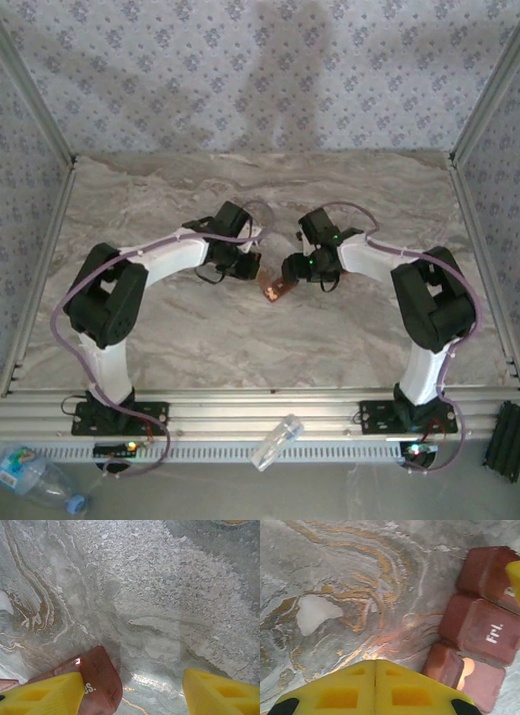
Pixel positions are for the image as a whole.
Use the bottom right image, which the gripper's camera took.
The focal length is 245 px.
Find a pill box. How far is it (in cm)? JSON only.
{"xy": [480, 626], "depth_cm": 12.1}
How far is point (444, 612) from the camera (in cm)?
13.9
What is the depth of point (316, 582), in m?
0.116
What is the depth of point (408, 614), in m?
0.133
